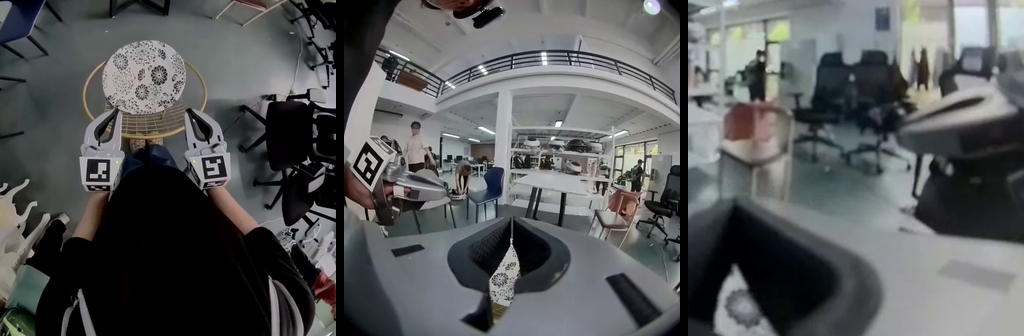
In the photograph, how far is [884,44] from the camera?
379.4cm

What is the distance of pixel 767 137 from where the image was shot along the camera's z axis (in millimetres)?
1634

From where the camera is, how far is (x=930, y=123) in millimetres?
224

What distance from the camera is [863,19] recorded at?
12.052ft

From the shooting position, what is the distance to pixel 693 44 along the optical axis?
1.351 metres

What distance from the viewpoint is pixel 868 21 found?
3.675 meters

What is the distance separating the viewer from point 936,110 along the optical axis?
0.832 ft

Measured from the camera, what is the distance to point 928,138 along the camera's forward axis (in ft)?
0.698
